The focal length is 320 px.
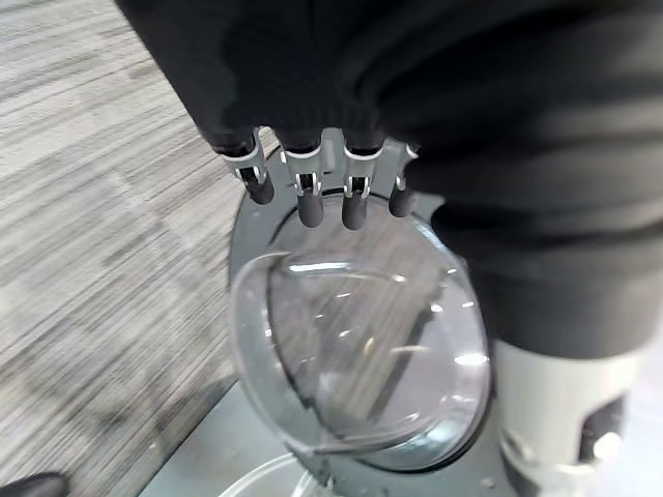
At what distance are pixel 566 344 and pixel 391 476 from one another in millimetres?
361

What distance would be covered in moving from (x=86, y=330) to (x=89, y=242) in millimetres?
141

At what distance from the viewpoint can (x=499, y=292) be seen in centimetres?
6.8

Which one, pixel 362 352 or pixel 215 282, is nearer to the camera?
pixel 362 352

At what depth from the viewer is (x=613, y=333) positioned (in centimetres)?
6.2

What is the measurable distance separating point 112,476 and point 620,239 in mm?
754

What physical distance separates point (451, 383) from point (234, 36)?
0.31 m

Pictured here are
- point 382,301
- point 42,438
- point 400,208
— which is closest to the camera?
point 400,208

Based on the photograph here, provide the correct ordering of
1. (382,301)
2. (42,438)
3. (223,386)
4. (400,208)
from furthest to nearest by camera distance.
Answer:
1. (223,386)
2. (42,438)
3. (382,301)
4. (400,208)

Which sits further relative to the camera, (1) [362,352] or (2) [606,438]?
(1) [362,352]

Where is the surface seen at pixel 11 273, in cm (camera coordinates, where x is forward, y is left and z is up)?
(45.2, 46.4, -1.1)

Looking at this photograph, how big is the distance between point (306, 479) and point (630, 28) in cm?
51.7

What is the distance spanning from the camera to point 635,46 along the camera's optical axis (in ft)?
0.14

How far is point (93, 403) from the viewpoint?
1.728ft

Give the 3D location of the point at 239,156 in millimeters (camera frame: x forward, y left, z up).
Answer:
(131, 40, 44)

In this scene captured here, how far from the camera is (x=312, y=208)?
17.7cm

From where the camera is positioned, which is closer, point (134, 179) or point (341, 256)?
point (341, 256)

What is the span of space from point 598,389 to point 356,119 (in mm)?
82

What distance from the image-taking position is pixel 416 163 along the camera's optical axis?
0.07 m

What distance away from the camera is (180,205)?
1.997ft

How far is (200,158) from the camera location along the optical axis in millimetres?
630

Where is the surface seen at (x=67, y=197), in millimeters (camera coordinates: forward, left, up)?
(493, 415, 105)

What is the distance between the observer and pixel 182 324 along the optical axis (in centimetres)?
62.4
